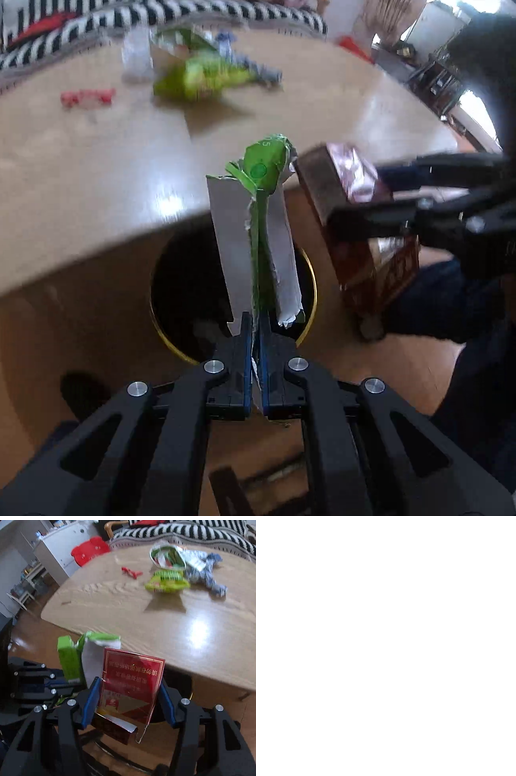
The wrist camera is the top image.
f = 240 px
Quick check: how far is the round bin seen at <308, 278> from the flattened green carton seen at <257, 238>, in inches? Round it.
Answer: 11
In terms of distance to the camera, which is greater: the round bin seen at <308, 278> or the flattened green carton seen at <257, 238>?
Answer: round bin
Tell me the depth offset from the spot at <363, 275> to the spot at <198, 75>. Report lengths in inches. Round it.
Answer: 2
